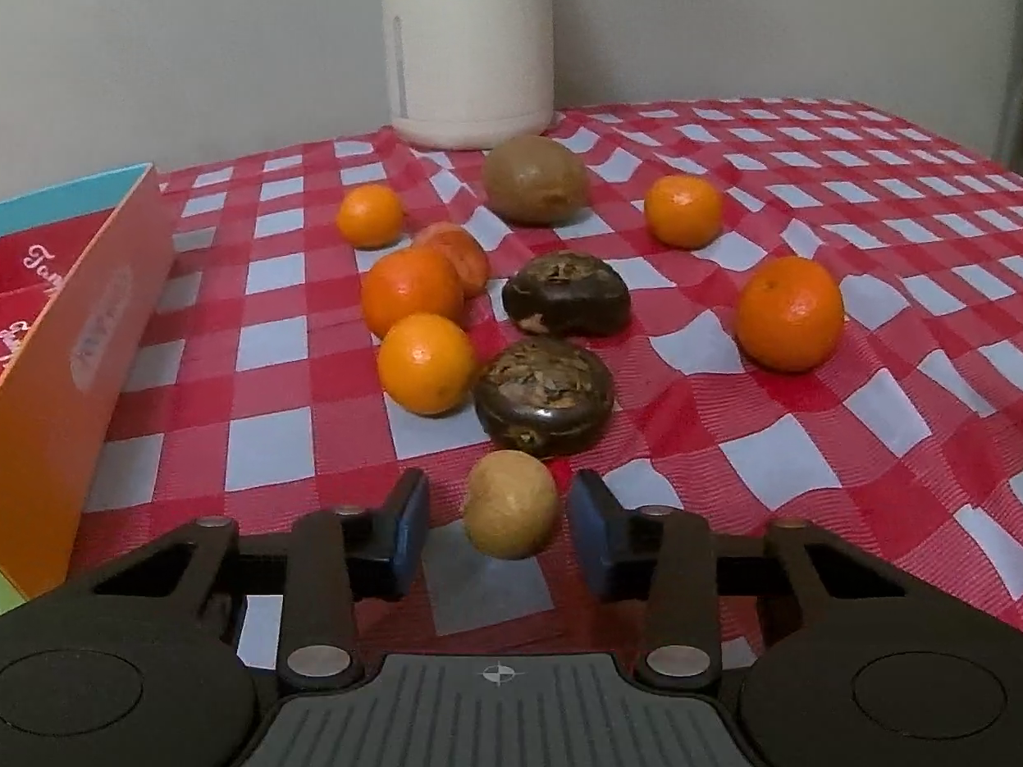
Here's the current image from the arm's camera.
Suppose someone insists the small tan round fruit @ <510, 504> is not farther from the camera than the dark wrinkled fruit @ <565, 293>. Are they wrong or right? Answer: right
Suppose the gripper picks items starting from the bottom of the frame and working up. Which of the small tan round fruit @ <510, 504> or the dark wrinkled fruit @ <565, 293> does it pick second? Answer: the dark wrinkled fruit
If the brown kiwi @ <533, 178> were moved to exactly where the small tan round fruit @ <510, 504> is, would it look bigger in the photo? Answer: yes
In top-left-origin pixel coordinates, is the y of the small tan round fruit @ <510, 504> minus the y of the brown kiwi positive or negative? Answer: positive
